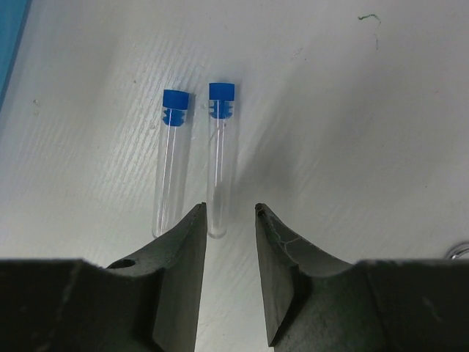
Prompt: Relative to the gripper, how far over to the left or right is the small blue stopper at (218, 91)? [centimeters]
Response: Left by 0.6 centimetres

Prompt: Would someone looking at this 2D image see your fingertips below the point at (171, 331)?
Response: No

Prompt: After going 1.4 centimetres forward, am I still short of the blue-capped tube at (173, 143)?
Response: Yes

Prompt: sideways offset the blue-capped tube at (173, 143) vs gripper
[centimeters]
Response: Left by 3.1 centimetres

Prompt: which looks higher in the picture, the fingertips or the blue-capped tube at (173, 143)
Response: The blue-capped tube at (173, 143)

